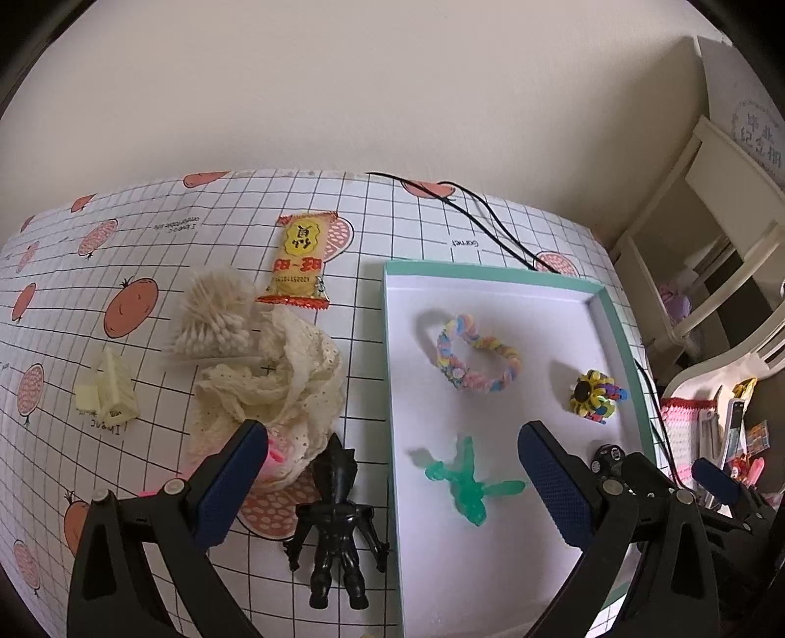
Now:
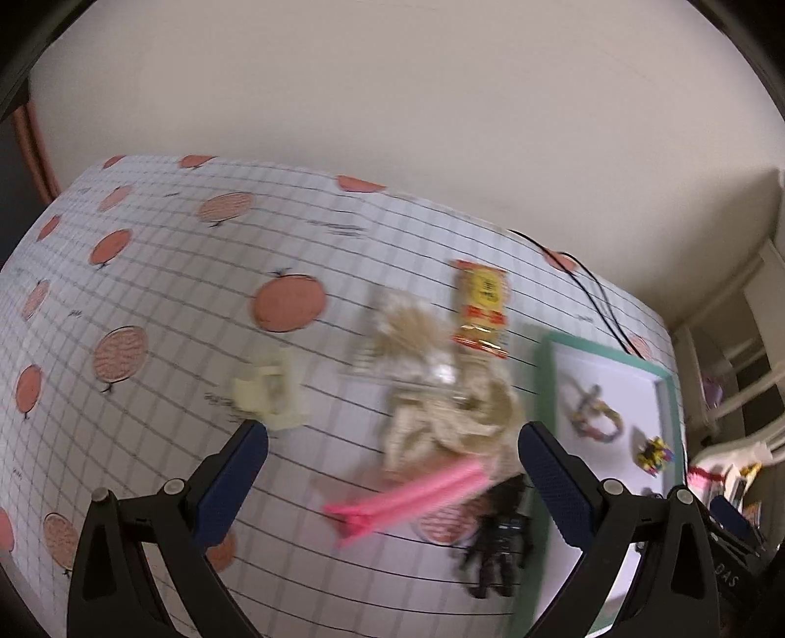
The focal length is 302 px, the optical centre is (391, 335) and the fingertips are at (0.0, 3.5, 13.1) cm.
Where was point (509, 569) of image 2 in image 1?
[351, 572]
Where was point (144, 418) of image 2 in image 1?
[46, 438]
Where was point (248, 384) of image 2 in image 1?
[91, 388]
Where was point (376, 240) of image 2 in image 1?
[207, 225]
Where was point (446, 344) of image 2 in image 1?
[242, 307]
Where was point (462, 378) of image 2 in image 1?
[260, 340]
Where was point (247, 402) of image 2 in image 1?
[88, 405]
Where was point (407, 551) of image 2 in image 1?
[238, 544]
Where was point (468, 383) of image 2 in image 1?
[264, 344]
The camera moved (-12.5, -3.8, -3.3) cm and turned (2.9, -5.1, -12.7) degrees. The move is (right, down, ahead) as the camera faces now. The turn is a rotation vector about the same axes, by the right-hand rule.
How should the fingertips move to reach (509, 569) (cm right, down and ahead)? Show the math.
In image 1: (351, 572)
Lens distortion: too large to triangulate
Depth by eye ≈ 15.8 cm
Right of the camera ≈ 8.5 cm
Down from the camera ≈ 16.9 cm
Offset = (right, down, depth) - fingertips = (8.5, 16.9, 15.8) - (0.0, 3.5, 13.1) = (8.5, 13.4, 2.7) cm
If I closed now, would that point be between the fingertips? no
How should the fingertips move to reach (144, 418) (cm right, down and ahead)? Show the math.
In image 1: (46, 438)
Lens distortion: too large to triangulate
Depth by eye ≈ 18.1 cm
Right of the camera ≈ -20.5 cm
Down from the camera ≈ 6.9 cm
Offset = (right, down, depth) - fingertips = (-20.5, 6.9, 18.1) - (0.0, 3.5, 13.1) = (-20.5, 3.4, 5.0) cm
If I closed now, would that point be between the fingertips? no
